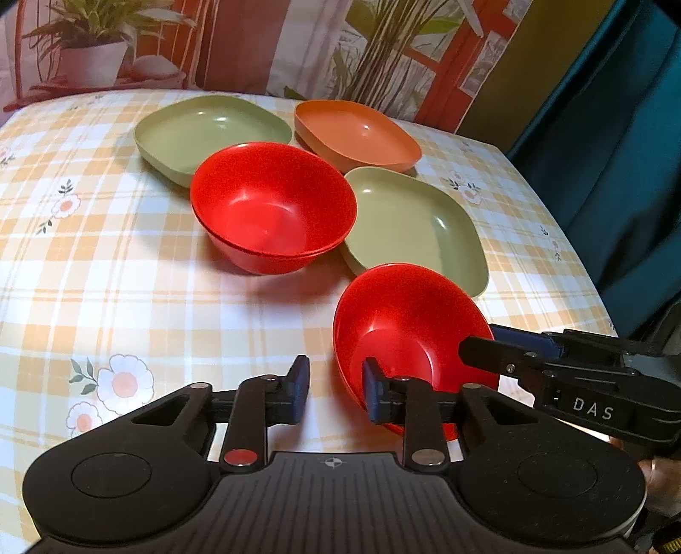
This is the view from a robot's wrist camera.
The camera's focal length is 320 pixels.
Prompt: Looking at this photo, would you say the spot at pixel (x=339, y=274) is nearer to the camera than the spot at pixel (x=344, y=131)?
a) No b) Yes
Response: b

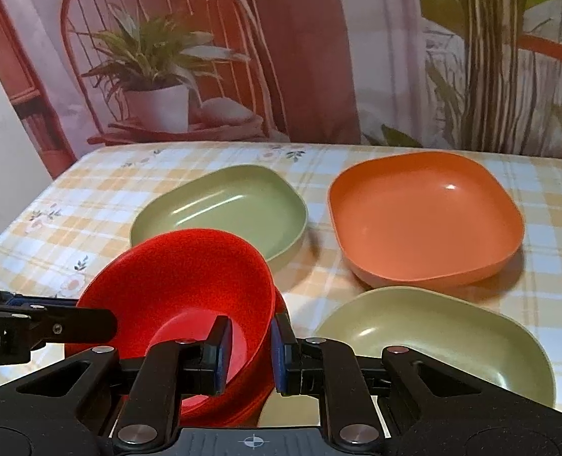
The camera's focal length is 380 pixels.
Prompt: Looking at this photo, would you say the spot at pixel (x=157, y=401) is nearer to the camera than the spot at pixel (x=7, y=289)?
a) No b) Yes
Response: b

